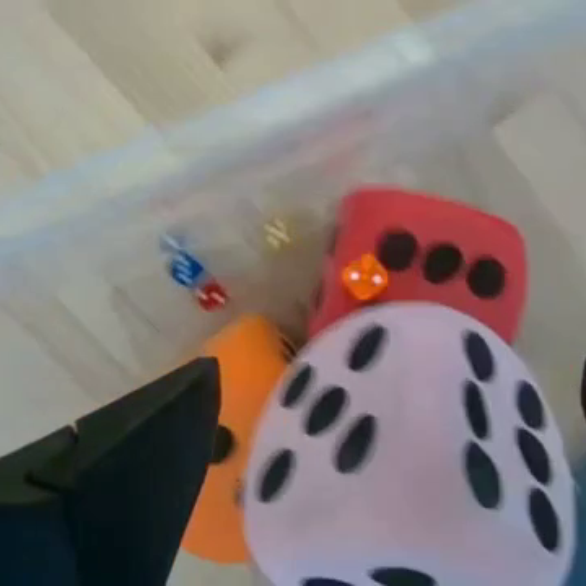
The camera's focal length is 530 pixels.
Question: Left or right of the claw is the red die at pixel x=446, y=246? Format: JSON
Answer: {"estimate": "right"}

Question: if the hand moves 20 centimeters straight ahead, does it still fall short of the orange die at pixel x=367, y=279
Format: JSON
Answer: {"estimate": false}

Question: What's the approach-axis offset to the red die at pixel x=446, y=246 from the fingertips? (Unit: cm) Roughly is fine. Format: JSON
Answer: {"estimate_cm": 11}

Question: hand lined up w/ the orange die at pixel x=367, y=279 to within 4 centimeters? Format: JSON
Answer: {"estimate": true}

